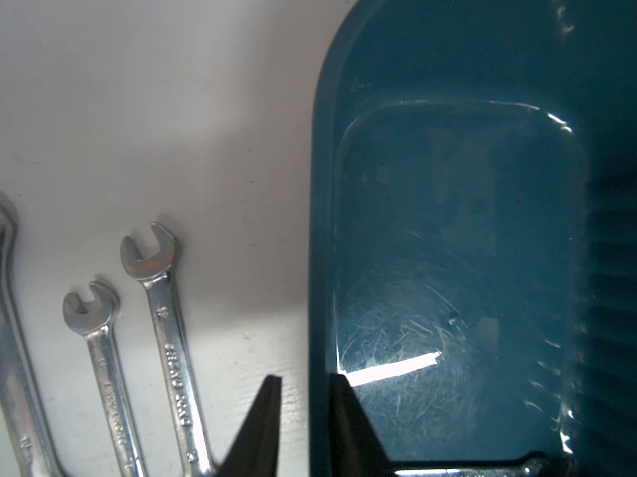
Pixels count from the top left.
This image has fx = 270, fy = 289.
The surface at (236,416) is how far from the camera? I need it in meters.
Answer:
Roughly 0.140 m.
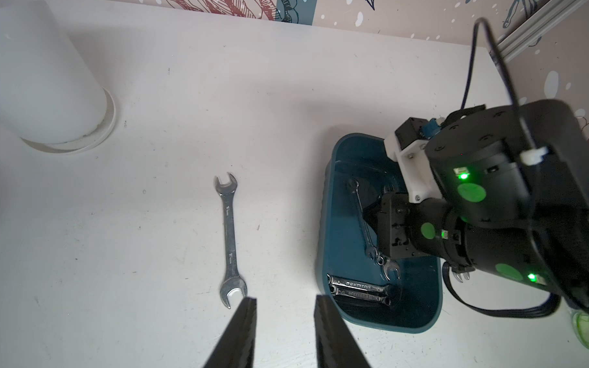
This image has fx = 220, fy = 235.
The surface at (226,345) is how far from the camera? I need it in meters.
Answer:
Roughly 0.067 m.
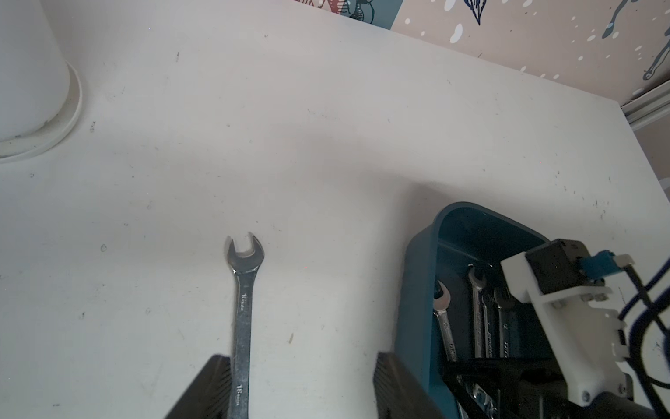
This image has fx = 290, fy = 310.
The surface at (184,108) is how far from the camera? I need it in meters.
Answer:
Roughly 0.292 m.
